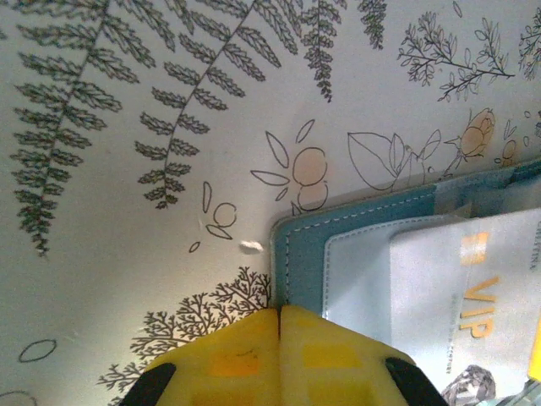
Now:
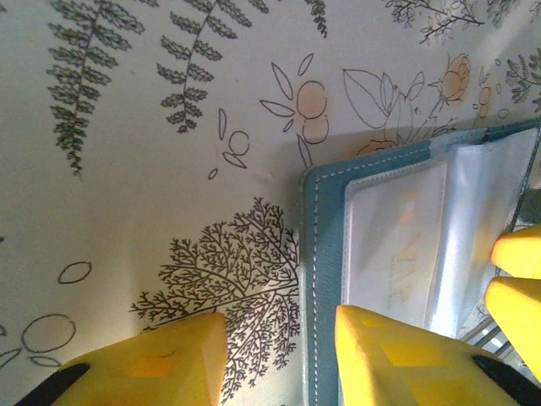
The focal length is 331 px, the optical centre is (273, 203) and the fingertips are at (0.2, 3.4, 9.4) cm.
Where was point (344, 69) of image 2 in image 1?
[349, 133]
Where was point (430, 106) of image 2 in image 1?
[446, 163]
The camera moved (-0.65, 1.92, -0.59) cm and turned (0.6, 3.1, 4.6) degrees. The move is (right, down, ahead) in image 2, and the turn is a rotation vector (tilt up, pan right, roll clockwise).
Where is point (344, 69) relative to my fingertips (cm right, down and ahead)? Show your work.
In image 1: (349, 133)
Lens distortion: small
With the camera's turn undone = (349, 133) rotated by (-0.6, -3.1, -4.6) degrees = (325, 132)
Parallax in y = 132 - 69 = 63 px
Pixels from centre = 132 - 203 = -71 px
Depth = (focal length * move down - pixels from centre * move ahead) / parallax = (331 * 1.92 - (-71) * (-0.59)) / 63 = (635.52 - 41.89) / 63 = 593.63 / 63 = 9.4 cm
Right of the camera = (x - centre x) * depth / focal length = (344 - 273) * 9.4 / 331 = 2.0 cm
Down from the camera = (y - centre y) * depth / focal length = (69 - 203) * 9.4 / 331 = -3.8 cm
From the fingertips = (right, down, depth) - fingertips = (2.0, -3.8, 9.4) - (0.2, 3.4, 9.4) = (1.8, -7.2, 0.0) cm
If I closed now, would that point be between the fingertips? no
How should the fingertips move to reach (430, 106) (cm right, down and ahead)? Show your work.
In image 1: (446, 163)
Lens distortion: small
With the camera's turn undone = (446, 163) rotated by (-0.6, -3.1, -4.6) degrees = (420, 155)
Parallax in y = 155 - 106 = 49 px
Pixels from centre = 155 - 203 = -48 px
Depth = (focal length * move down - pixels from centre * move ahead) / parallax = (331 * 1.92 - (-48) * (-0.59)) / 49 = (635.52 - 28.32) / 49 = 607.2 / 49 = 12.4 cm
Right of the camera = (x - centre x) * depth / focal length = (430 - 273) * 12.4 / 331 = 5.9 cm
Down from the camera = (y - centre y) * depth / focal length = (106 - 203) * 12.4 / 331 = -3.6 cm
From the fingertips = (right, down, depth) - fingertips = (5.9, -3.6, 12.4) - (0.2, 3.4, 9.4) = (5.7, -7.0, 3.0) cm
If I closed now, would that point be between the fingertips? no
